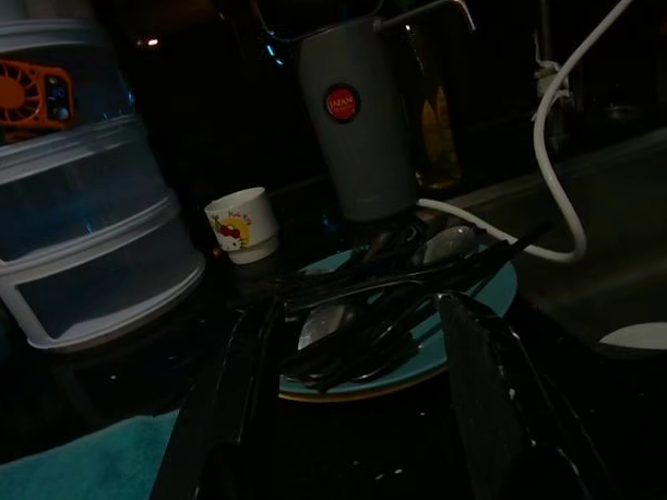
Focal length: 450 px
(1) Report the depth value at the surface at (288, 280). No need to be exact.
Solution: 39cm.
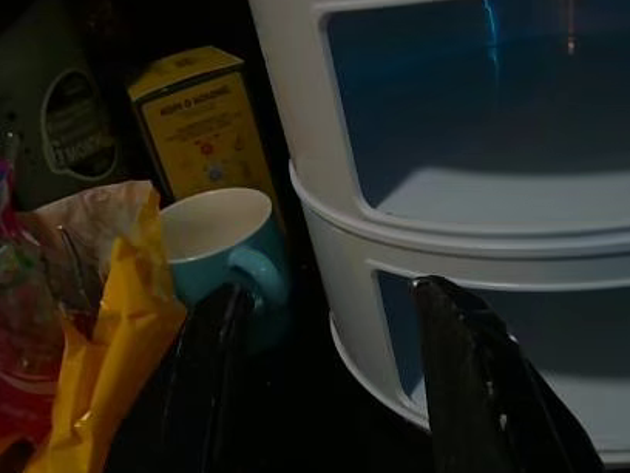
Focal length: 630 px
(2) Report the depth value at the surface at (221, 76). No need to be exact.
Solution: 46cm.
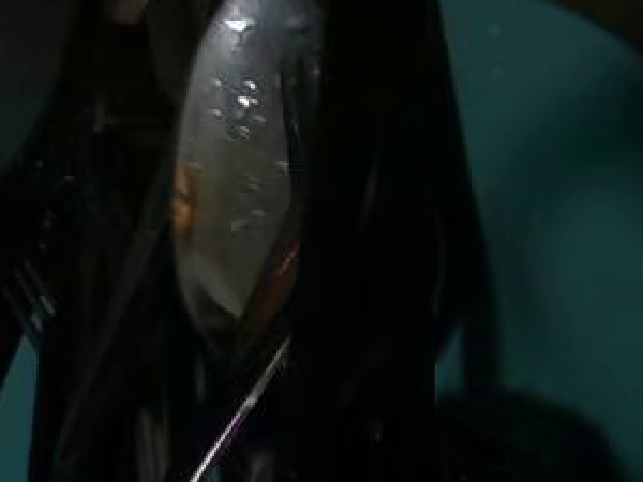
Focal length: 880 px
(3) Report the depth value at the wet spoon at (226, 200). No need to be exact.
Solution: 14cm.
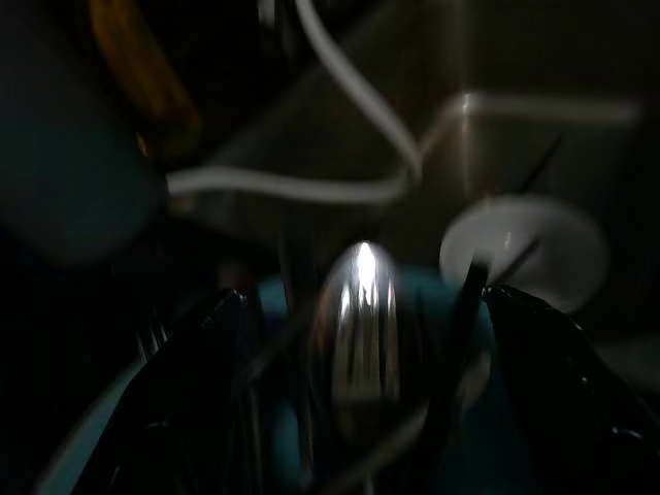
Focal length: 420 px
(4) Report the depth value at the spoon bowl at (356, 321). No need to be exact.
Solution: 17cm.
